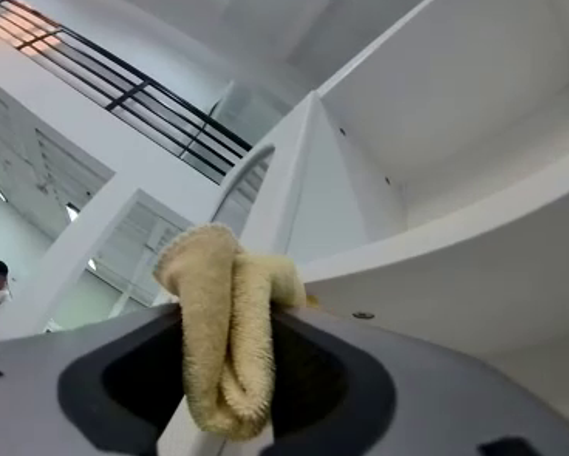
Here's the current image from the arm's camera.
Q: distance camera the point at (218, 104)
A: roughly 3.11 m
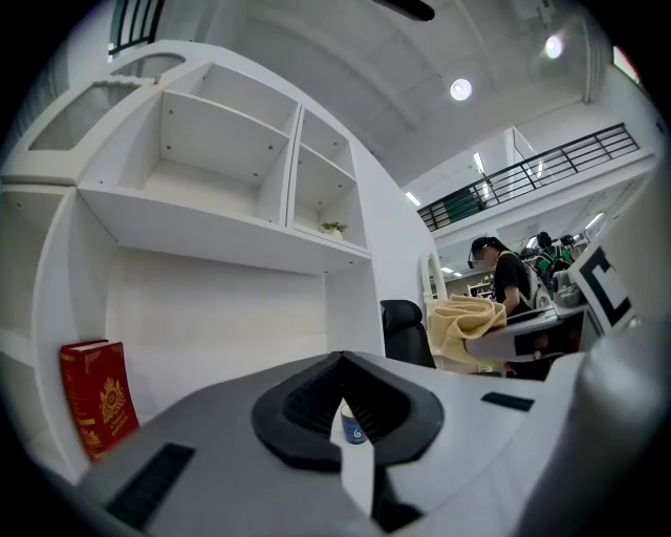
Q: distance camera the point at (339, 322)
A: roughly 0.56 m
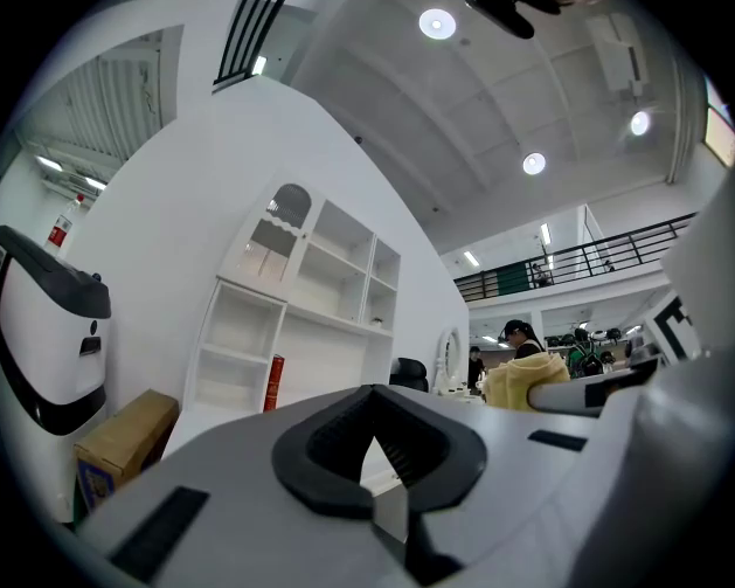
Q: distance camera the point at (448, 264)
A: roughly 5.27 m
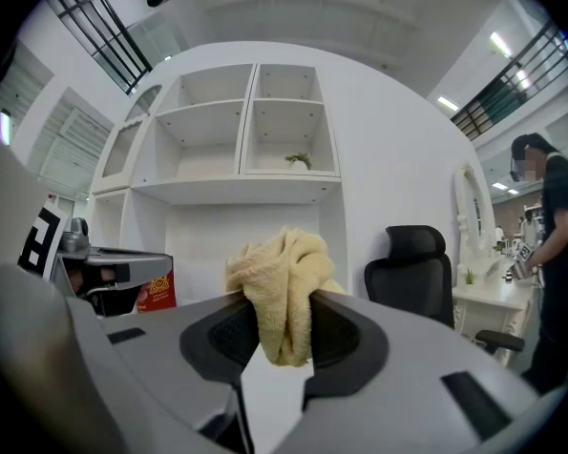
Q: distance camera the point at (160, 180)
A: roughly 0.36 m
